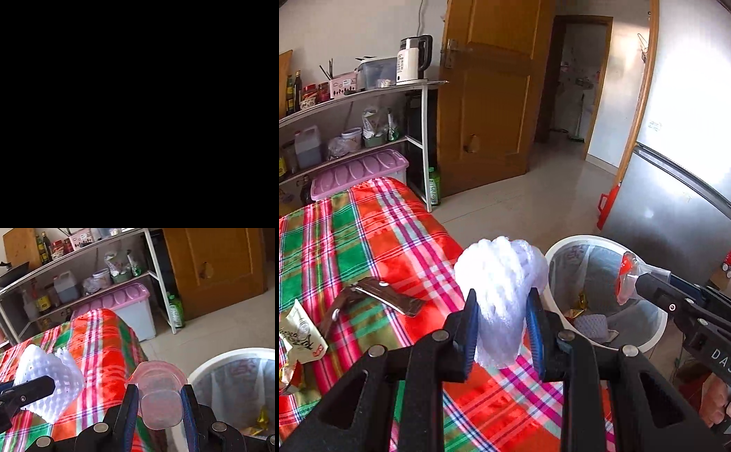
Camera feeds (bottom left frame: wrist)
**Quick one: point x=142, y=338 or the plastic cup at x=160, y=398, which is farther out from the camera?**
Point x=142, y=338, by depth.

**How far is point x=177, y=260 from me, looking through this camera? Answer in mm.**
It's about 1131 millimetres away.

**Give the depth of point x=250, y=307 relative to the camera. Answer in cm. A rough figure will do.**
Depth: 125 centimetres.

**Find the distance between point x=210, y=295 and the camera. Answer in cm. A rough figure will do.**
Approximately 127 centimetres.

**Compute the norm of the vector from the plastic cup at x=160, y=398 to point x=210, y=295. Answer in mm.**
~1312 millimetres

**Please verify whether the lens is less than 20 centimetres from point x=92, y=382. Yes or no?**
No.

